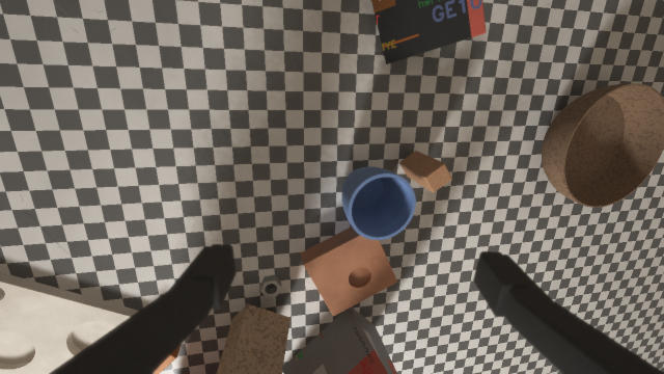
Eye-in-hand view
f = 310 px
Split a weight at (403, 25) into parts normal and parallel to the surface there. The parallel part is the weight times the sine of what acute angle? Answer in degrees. 24
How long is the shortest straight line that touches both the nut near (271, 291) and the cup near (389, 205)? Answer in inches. 4
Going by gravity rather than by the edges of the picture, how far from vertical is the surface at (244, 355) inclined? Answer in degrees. 29
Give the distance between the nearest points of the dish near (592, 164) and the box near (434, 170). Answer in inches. 5
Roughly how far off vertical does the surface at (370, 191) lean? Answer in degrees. 90
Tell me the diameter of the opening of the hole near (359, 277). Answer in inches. 1
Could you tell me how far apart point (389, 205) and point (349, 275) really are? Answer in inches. 4
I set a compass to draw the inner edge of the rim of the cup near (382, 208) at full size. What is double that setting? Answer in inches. 2
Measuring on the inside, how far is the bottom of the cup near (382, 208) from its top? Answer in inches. 2
